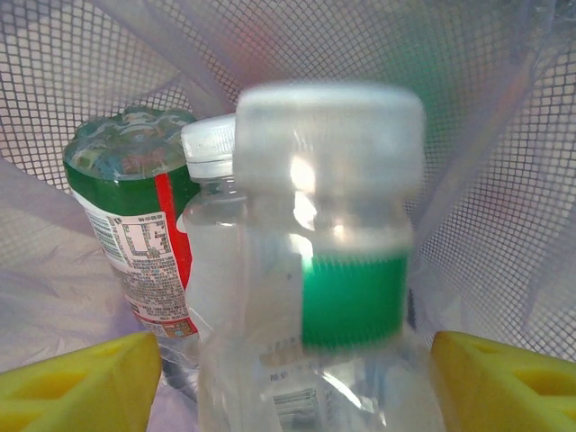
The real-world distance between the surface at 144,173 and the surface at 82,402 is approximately 3.5 in.
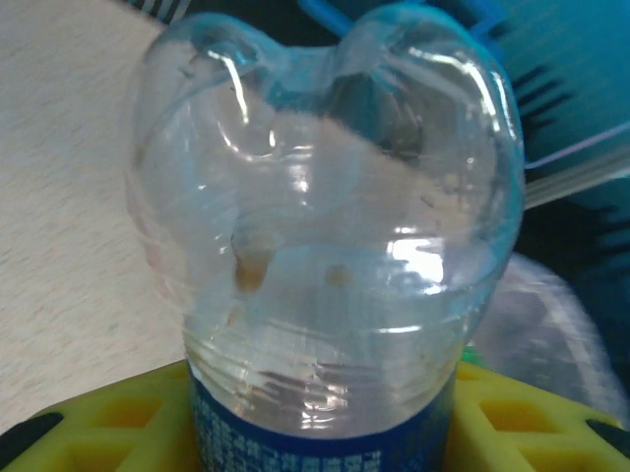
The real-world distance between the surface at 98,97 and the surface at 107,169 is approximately 3.5 in.
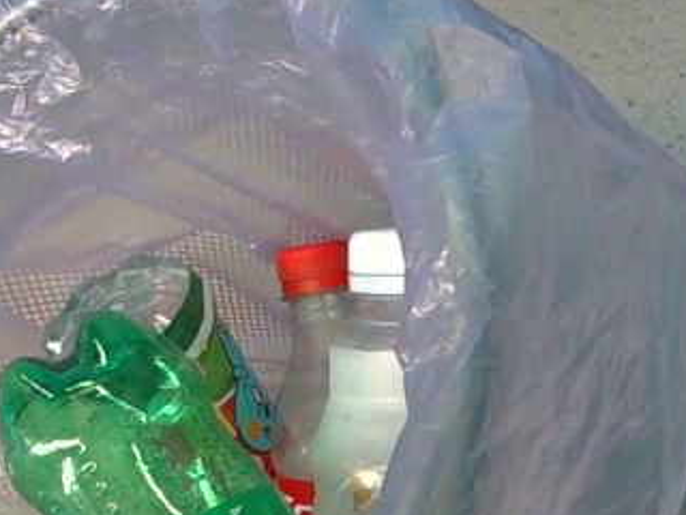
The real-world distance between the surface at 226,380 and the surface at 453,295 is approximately 6.6 in.
